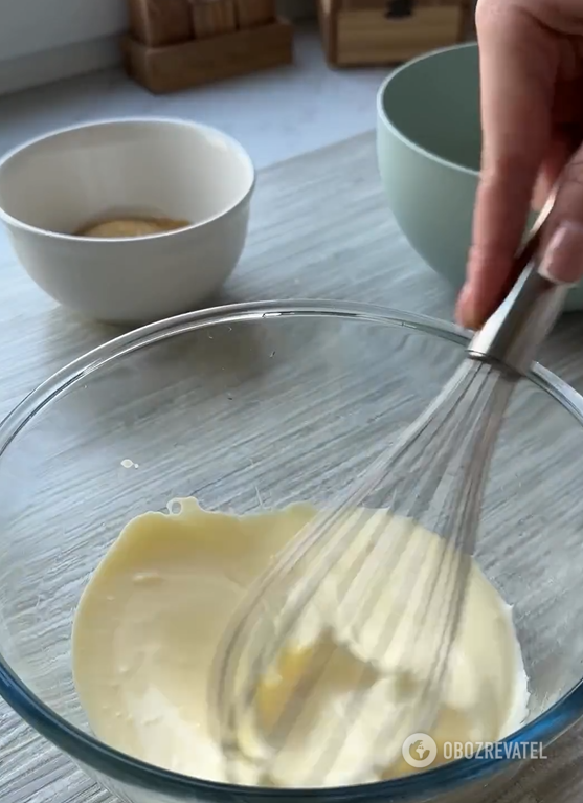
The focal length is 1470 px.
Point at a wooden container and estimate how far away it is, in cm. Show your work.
Pixel: (207, 58)
Opposite edges: (128, 70), (291, 43)
Apparent size = sqrt((291 - 128)**2 + (70 - 43)**2) = 165 px
Real size ~ 11.0 cm
Distance = focal length * real size / apparent size = 1470 * 11.0 / 165 = 98.0 cm
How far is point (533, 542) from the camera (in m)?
0.57
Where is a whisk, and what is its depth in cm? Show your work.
Pixel: (378, 581)
Opposite edges: (265, 782), (550, 200)
Apparent size = sqrt((550 - 265)**2 + (782 - 200)**2) = 648 px
Real size ~ 22.8 cm
Distance = focal length * real size / apparent size = 1470 * 22.8 / 648 = 51.7 cm
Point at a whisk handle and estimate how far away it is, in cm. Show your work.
Pixel: (522, 310)
Opposite edges: (501, 364), (554, 195)
Apparent size = sqrt((554 - 501)**2 + (364 - 195)**2) = 177 px
Real size ~ 5.9 cm
Distance = focal length * real size / apparent size = 1470 * 5.9 / 177 = 49.0 cm
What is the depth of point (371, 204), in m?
0.81
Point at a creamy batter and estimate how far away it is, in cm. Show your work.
Pixel: (196, 606)
Opposite edges: (73, 628), (522, 675)
Apparent size = sqrt((522 - 73)**2 + (675 - 628)**2) = 451 px
Real size ~ 16.2 cm
Distance = focal length * real size / apparent size = 1470 * 16.2 / 451 = 52.8 cm
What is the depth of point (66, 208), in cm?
75.3
